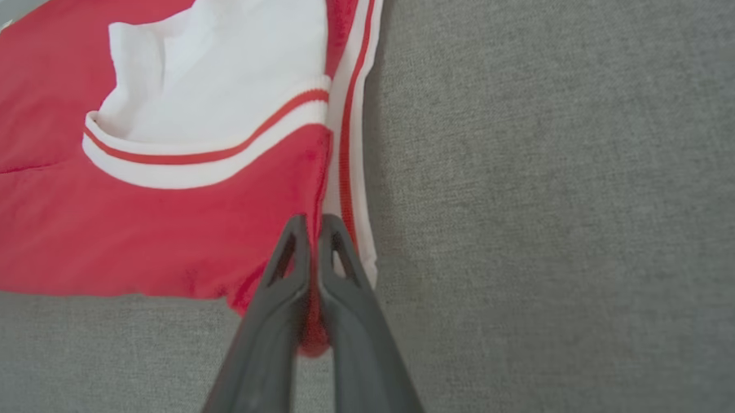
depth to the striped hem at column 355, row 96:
6.1 inches.
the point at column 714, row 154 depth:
4.7 inches.
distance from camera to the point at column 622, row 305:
4.7 inches.
